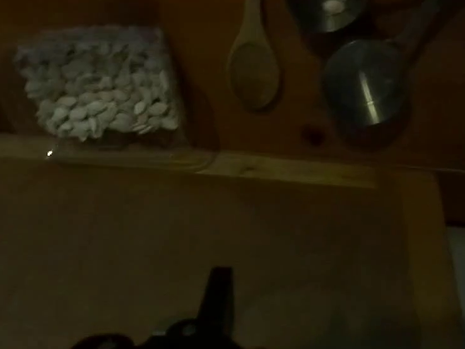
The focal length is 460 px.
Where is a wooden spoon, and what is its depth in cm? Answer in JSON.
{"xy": [253, 65], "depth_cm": 47.5}
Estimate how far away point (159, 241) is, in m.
0.456
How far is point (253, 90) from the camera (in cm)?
49.6
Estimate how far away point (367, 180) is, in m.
0.509
